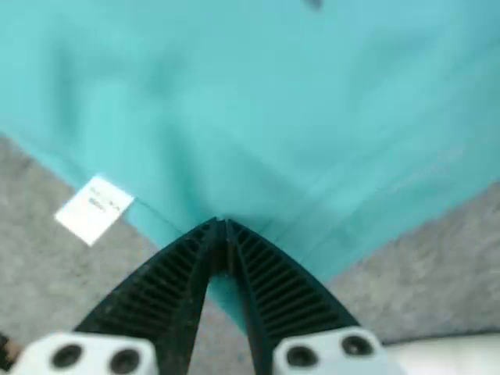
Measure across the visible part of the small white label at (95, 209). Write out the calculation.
Actual size ≈ 2.1 cm
Edges: (77, 191), (111, 224)
Apparent size = √((111 − 77)² + (224 − 191)²) = 47 px
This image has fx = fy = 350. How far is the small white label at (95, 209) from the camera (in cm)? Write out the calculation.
Distance from the camera = focal length × actual size / apparent size = 350 × 2.1 / 47 = 15.6 cm
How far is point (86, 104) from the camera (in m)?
0.137
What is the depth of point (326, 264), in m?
0.157
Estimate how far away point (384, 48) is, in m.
0.120
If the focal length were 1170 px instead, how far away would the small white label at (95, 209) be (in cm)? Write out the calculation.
Distance from the camera = focal length × actual size / apparent size = 1170 × 2.1 / 47 = 52.3 cm
